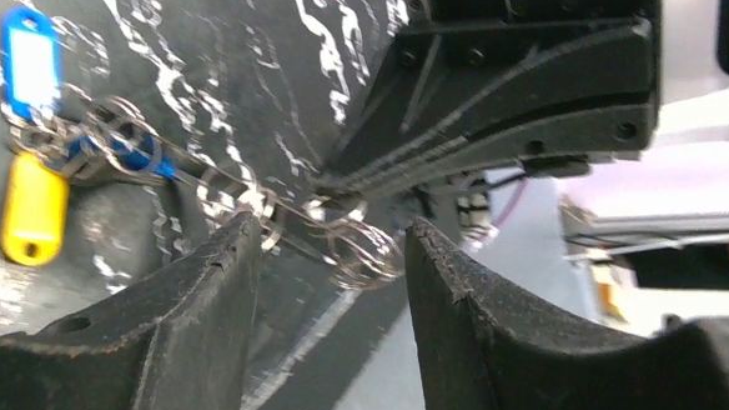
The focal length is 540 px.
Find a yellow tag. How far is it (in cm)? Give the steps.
Position in the image: (38, 190)
Endpoints: (26, 265), (42, 165)
Apparent size = √((42 − 26)² + (265 − 165)²) = 101 px
Actual size ≈ 4.2 cm
Depth = focal length × actual size / apparent size = 540 × 4.2 / 101 = 22.5 cm
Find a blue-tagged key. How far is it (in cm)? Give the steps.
Position in the image: (30, 55)
Endpoints: (26, 7), (35, 113)
Apparent size = √((35 − 26)² + (113 − 7)²) = 106 px
Actual size ≈ 4.6 cm
Depth = focal length × actual size / apparent size = 540 × 4.6 / 106 = 23.4 cm
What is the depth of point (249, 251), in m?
0.129
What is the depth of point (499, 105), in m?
0.192
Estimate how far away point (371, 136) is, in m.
0.204
